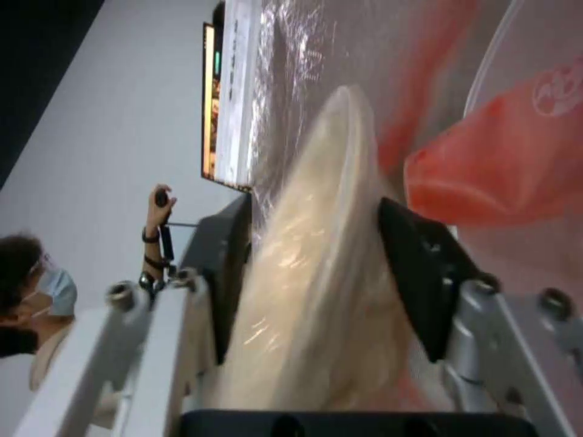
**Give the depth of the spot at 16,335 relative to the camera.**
90.0 cm or so.

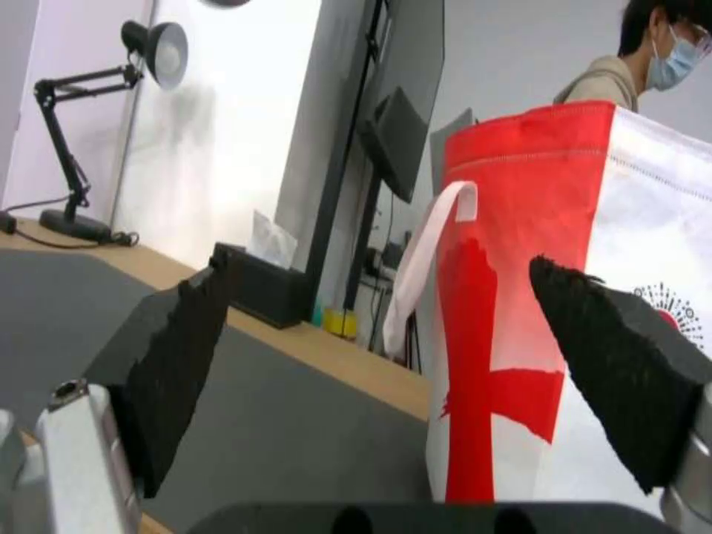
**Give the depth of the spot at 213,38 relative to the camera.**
105.4 cm or so.

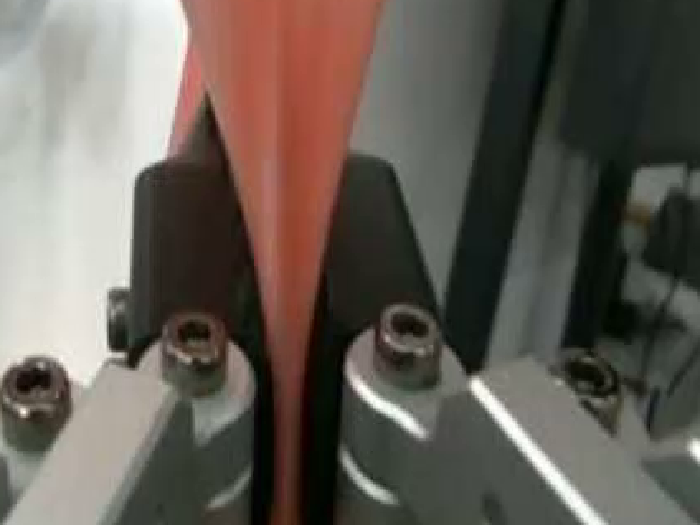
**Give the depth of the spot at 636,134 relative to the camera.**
55.6 cm or so.

